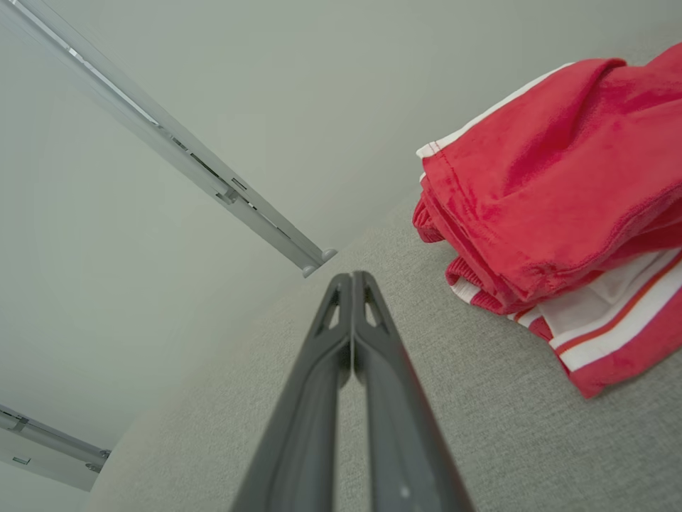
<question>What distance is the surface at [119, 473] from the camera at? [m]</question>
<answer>0.518 m</answer>
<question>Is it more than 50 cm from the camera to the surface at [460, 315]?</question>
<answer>no</answer>
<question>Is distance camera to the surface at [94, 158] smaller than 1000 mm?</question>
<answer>yes</answer>
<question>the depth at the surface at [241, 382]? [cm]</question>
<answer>40.9 cm</answer>
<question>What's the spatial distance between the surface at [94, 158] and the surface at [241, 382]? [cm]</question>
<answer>59.8 cm</answer>
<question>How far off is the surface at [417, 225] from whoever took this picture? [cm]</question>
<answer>26.5 cm</answer>
